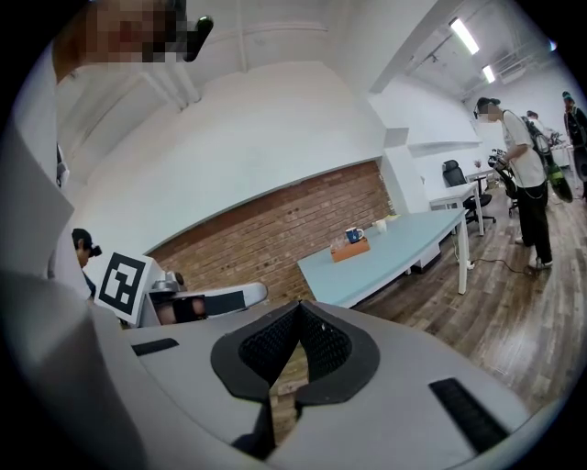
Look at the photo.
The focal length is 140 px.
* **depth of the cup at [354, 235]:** 819 mm
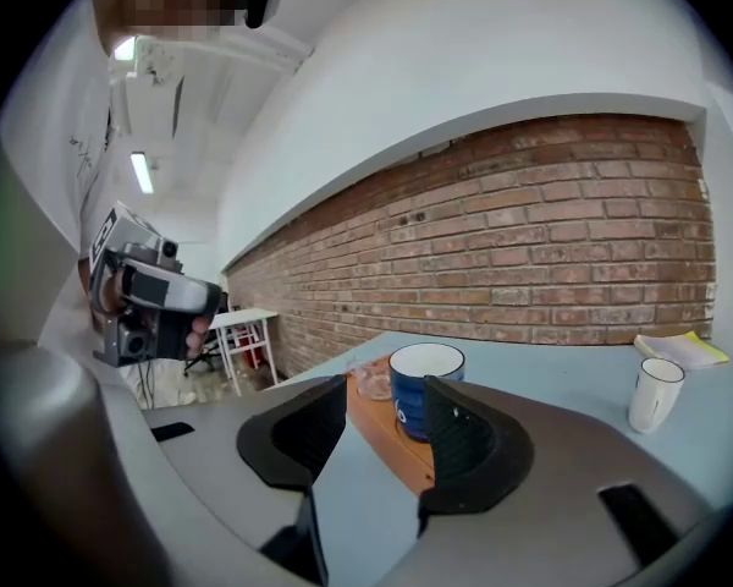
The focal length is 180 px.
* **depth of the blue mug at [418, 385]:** 146 mm
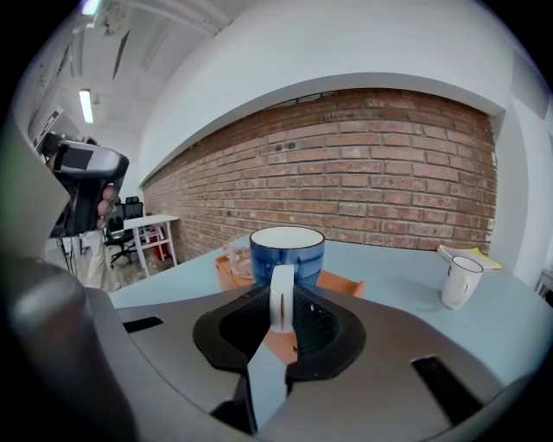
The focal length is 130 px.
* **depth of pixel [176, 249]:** 1539 mm
